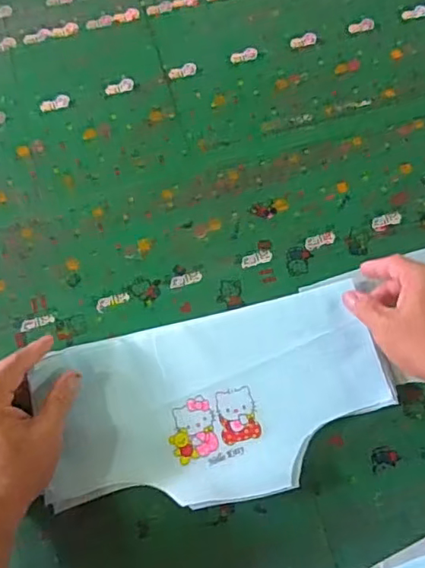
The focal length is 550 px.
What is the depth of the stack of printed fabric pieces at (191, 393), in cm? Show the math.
Endpoints: (46, 494), (397, 402)
Physical size ≈ 33.6 cm
Size in pixels = √((397 − 46)² + (494 − 402)²) = 363 px
Depth = focal length × physical size ÷ size in pixels = 550 × 33.6 ÷ 363 = 50.9 cm
